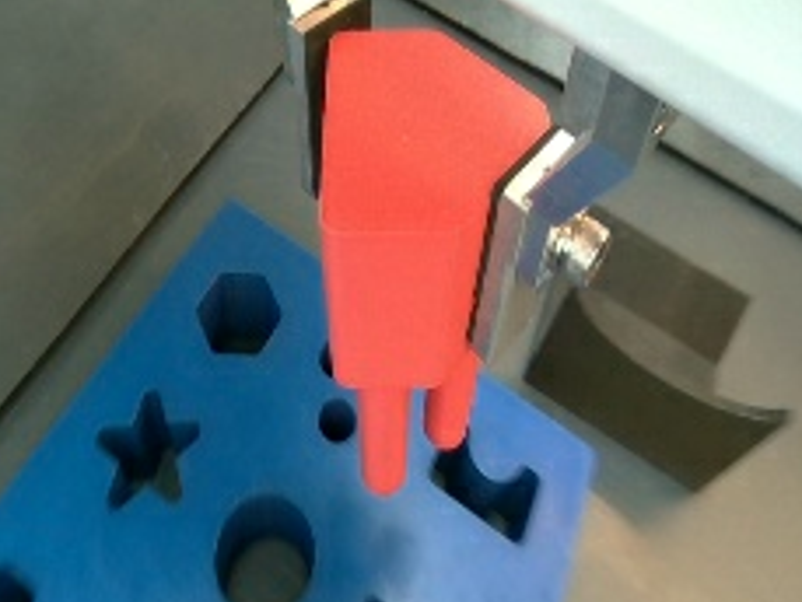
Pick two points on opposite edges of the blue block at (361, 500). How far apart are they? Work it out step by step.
True span ≈ 26.5 cm
Opposite edges: (1, 500), (583, 500)
Span in pixels = 583 − 1 = 582 px
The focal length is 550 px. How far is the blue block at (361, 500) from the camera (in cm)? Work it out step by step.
Distance = focal length × true span ÷ span in pixels = 550 × 26.5 ÷ 582 = 25.0 cm
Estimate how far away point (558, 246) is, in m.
0.117
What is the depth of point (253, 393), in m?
0.270
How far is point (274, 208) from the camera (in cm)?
38.7
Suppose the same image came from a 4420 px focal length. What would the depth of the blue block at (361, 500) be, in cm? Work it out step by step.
Distance = focal length × true span ÷ span in pixels = 4420 × 26.5 ÷ 582 = 201.3 cm
